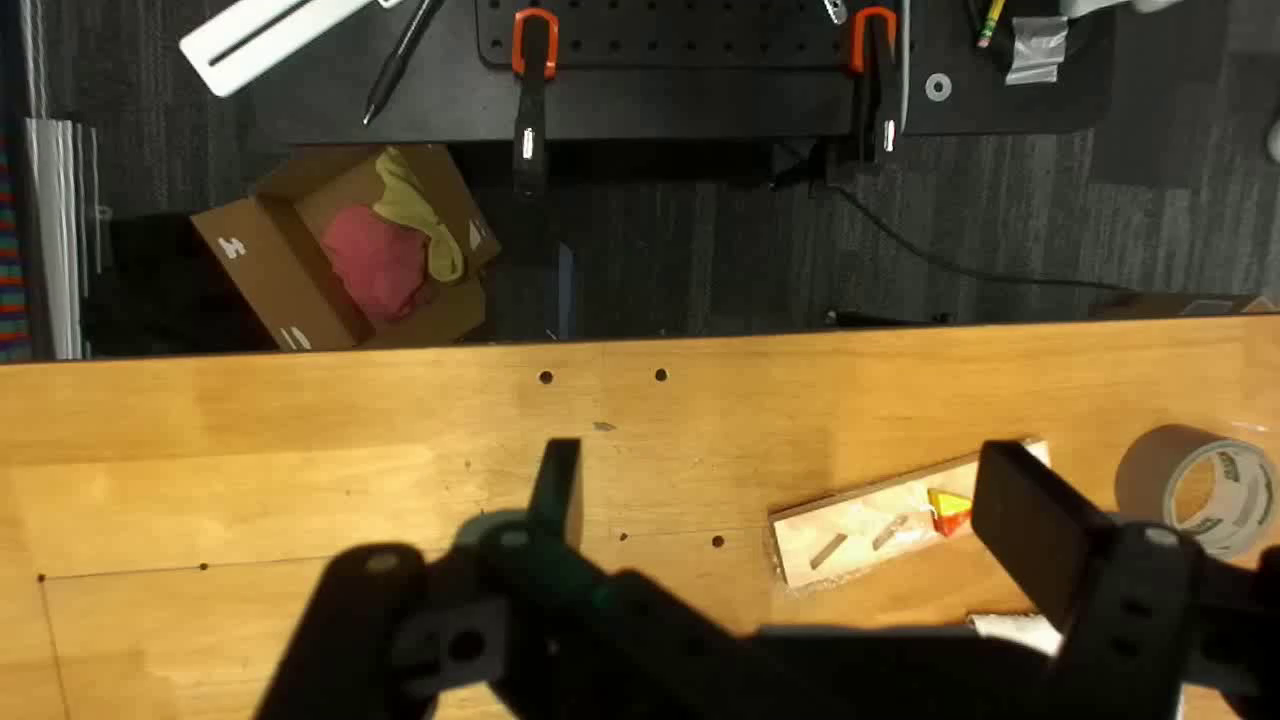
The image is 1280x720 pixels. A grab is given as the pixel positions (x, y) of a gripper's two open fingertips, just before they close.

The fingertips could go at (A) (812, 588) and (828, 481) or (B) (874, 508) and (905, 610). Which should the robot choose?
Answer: A

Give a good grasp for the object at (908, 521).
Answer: [[857, 472], [878, 567]]

